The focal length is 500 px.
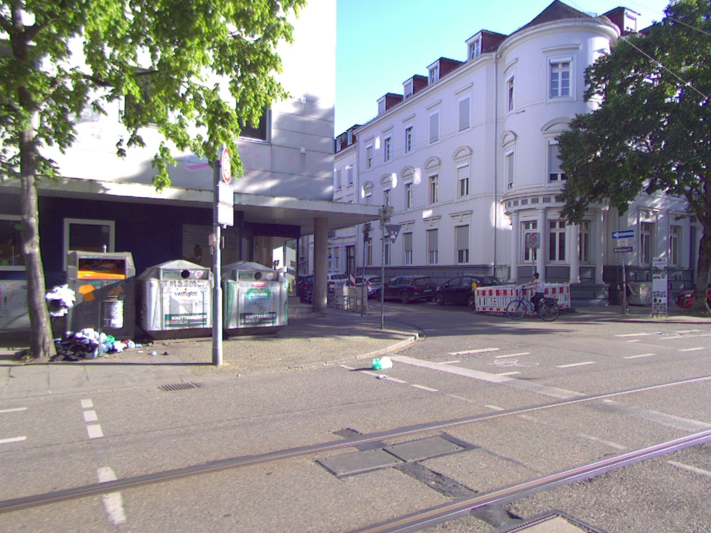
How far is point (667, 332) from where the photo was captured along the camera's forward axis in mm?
12962

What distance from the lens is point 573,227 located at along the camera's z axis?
24.2m

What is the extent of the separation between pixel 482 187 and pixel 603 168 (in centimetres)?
1055

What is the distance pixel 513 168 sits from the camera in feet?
83.8

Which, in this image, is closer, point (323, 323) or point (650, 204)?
point (323, 323)

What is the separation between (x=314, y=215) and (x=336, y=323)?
13.8 ft

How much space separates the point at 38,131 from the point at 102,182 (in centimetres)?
191

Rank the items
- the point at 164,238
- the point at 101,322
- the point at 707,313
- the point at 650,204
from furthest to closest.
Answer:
the point at 650,204
the point at 707,313
the point at 164,238
the point at 101,322

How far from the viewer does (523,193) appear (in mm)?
25008

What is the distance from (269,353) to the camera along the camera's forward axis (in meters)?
9.19

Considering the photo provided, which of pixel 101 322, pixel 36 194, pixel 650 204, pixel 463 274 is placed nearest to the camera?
pixel 101 322

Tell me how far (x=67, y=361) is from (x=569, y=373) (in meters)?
7.84

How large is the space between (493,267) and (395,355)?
19361mm

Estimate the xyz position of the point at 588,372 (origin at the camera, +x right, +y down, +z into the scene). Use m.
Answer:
(3.52, 1.54, 7.70)

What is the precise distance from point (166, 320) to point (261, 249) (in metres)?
14.3

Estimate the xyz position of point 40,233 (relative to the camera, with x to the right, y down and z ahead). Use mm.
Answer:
(-7797, -777, 12167)

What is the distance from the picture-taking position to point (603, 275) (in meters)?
26.0

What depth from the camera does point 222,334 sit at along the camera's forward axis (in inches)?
429

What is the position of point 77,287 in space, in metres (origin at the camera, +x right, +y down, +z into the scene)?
(-5.37, 0.38, 9.49)

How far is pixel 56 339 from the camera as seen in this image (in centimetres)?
985

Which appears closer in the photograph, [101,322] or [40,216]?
[101,322]

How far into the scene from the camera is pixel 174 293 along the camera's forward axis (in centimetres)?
999

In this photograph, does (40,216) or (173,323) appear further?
(40,216)
